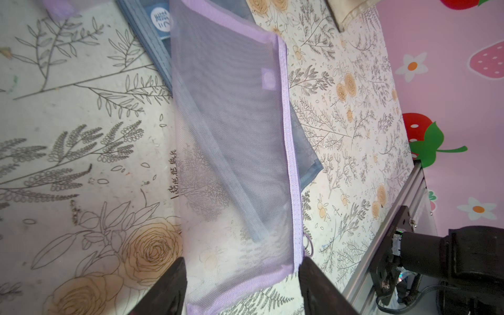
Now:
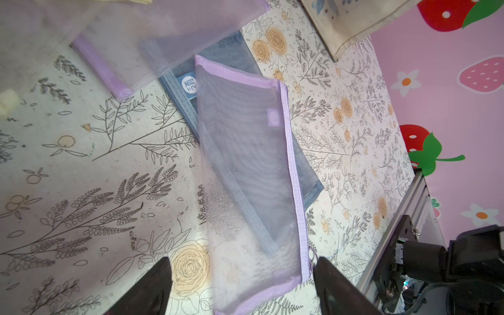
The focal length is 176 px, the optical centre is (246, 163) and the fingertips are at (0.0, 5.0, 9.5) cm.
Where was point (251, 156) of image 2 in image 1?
[240, 123]
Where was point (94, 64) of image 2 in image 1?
out of view
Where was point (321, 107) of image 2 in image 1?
[324, 80]
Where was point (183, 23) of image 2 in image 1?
out of view
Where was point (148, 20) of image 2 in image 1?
out of view
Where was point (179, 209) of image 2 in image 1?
[143, 178]
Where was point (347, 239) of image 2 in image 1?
[345, 227]
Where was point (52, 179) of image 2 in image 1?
out of view
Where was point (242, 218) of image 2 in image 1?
[226, 195]
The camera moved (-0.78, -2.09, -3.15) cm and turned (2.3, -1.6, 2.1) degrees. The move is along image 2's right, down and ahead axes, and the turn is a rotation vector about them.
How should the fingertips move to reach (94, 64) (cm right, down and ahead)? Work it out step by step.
Match in image 1: out of view, so can't triangulate
Estimated depth ≈ 13.0 cm
Right of the camera ≈ -11.2 cm
Down from the camera ≈ -6.8 cm
Offset = (right, down, depth) - fingertips = (-11.2, -6.8, 13.0) - (0.0, 5.0, 9.5) = (-11.2, -11.8, 3.5) cm
Would the fingertips close on that exact spot? no
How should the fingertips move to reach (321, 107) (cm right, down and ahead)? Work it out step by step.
Match in image 1: (324, 80)
Lens distortion: small
With the camera's turn undone = (324, 80) rotated by (-2.3, 1.6, -2.1) degrees = (325, 85)
Disparity in y = 85 - 107 = -22 px
Pixels from centre = 85 - 163 = -78 px
Depth = (focal length × move down - pixels from centre × move ahead) / disparity = (176 × (-2.09) - (-78) × (-3.15)) / (-22) = (-367.84 - 245.7) / (-22) = -613.54 / (-22) = 27.9 cm
Right of the camera ≈ 12.0 cm
Down from the camera ≈ -8.2 cm
Offset = (right, down, depth) - fingertips = (12.0, -8.2, 27.9) - (0.0, 5.0, 9.5) = (12.0, -13.2, 18.4) cm
Would the fingertips close on that exact spot? no
